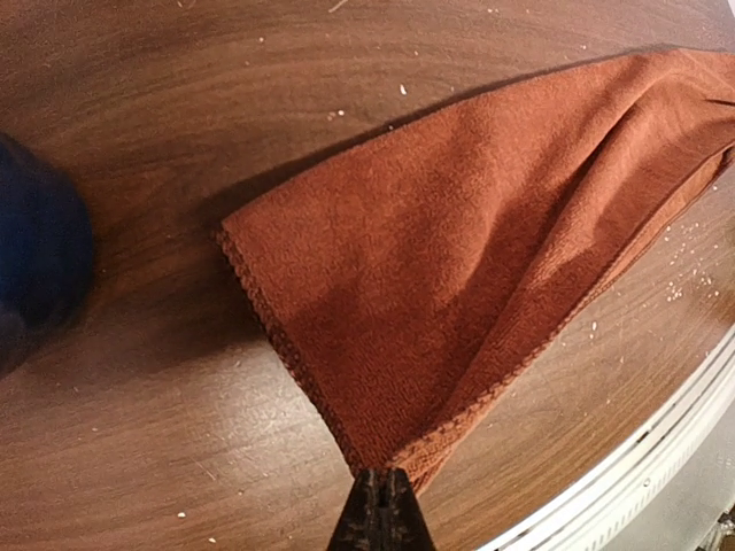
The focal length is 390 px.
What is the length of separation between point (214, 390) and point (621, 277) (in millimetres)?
267

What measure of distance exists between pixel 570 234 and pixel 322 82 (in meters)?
0.155

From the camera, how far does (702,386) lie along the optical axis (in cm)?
32.8

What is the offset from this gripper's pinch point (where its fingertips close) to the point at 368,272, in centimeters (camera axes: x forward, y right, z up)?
(6.8, -0.5, 5.9)

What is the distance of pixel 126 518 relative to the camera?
14.2cm

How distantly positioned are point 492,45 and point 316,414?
22.0cm

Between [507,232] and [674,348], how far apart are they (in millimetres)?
248

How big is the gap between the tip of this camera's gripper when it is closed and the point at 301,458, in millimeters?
92

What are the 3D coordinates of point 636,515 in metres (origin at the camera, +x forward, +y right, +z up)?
(0.302, 0.281, -0.248)

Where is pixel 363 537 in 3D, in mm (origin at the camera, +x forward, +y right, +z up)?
(63, -3, -48)

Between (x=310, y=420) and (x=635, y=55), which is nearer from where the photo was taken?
(x=310, y=420)

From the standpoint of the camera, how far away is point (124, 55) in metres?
0.124

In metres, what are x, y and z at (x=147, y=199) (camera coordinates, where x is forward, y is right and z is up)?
(0.137, -0.094, 0.036)

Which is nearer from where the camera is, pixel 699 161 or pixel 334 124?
pixel 334 124

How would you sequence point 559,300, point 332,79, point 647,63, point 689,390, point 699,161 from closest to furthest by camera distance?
point 332,79, point 559,300, point 647,63, point 699,161, point 689,390

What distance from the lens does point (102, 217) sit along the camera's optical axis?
131mm

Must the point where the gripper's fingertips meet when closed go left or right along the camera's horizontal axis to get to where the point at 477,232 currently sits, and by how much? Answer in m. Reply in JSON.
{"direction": "right", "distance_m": 0.047}

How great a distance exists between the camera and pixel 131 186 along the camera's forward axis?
0.439ft

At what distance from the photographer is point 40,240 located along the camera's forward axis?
114mm

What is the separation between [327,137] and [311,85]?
26 millimetres

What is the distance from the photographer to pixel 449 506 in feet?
0.679

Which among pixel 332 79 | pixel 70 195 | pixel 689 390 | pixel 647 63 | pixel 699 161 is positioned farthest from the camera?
pixel 689 390

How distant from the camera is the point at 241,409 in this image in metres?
0.159

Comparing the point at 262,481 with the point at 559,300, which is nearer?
the point at 262,481

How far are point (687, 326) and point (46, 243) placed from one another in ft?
1.556

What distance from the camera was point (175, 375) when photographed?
148 mm

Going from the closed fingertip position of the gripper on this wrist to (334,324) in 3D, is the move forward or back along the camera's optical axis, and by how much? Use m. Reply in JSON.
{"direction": "forward", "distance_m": 0.059}
